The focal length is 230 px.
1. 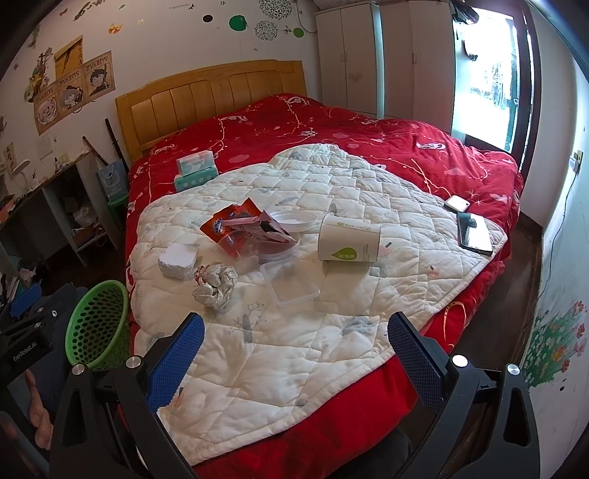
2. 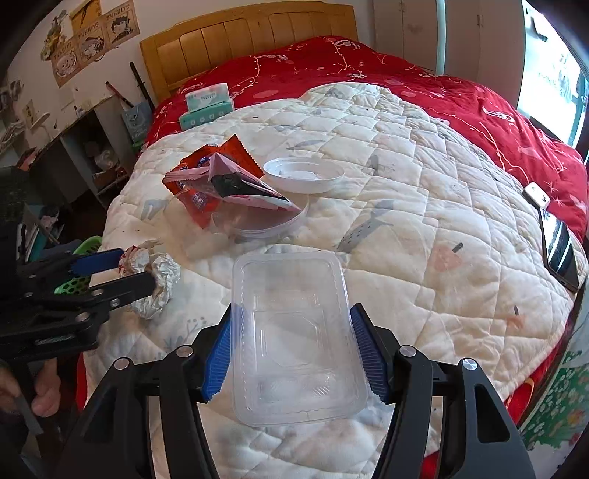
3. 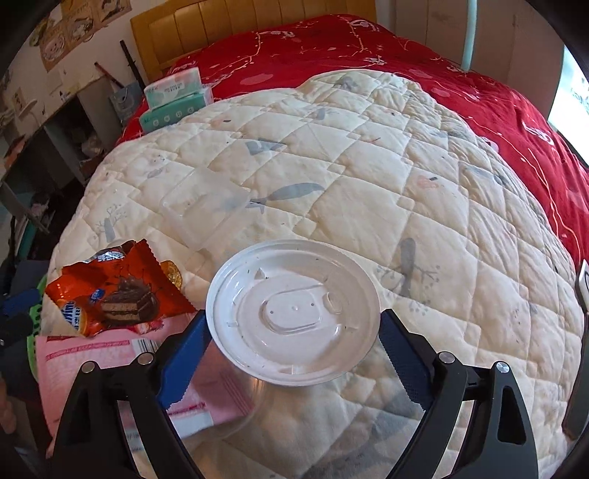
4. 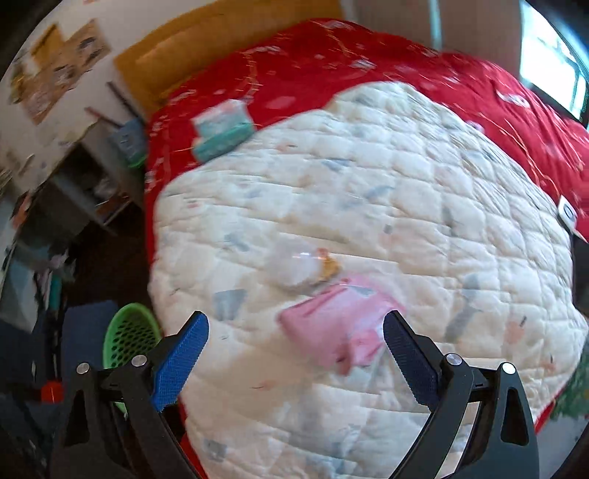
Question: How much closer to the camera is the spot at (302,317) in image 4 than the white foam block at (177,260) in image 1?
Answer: 16.9 centimeters.

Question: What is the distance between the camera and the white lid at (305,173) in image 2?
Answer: 28.1 centimeters.

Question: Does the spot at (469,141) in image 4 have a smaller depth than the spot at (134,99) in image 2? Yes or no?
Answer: Yes.

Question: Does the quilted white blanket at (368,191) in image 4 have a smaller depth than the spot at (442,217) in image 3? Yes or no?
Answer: No.

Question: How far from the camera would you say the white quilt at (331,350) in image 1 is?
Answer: 24.0 centimeters.

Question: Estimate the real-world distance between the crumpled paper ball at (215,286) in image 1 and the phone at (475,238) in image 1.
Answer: 48.9 centimeters.

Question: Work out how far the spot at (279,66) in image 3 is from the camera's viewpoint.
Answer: 52.8 centimeters.

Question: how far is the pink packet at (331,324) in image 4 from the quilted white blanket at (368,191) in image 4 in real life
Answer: 22.5 centimeters.

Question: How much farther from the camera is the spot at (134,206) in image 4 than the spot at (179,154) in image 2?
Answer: 94.4 centimeters.

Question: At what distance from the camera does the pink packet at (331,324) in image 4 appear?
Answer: 16.1 centimeters.

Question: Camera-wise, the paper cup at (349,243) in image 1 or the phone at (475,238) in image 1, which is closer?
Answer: The paper cup.

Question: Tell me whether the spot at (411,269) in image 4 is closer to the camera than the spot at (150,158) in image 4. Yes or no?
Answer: Yes.

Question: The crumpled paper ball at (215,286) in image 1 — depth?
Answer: 28.6 centimeters.

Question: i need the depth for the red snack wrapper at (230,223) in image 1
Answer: 30.9 centimeters.

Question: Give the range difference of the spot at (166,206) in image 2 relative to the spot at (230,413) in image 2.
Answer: 15.4 centimeters.

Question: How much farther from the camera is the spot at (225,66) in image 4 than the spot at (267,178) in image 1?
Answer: 30.0 centimeters.

